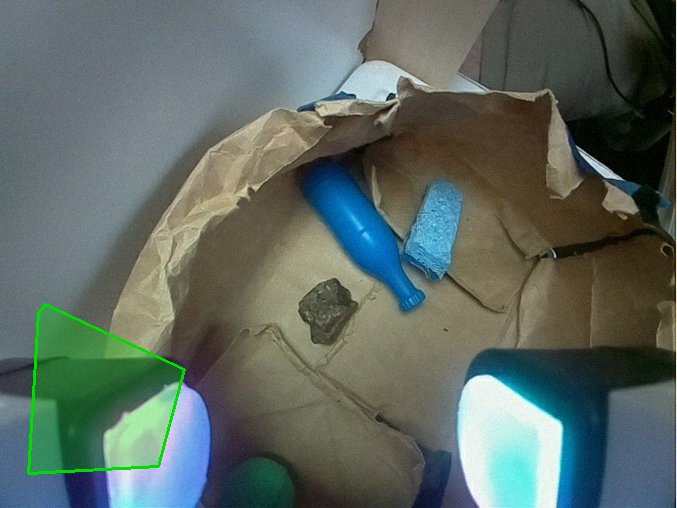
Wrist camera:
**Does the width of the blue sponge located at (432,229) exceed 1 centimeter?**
yes

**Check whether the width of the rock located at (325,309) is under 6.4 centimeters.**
yes

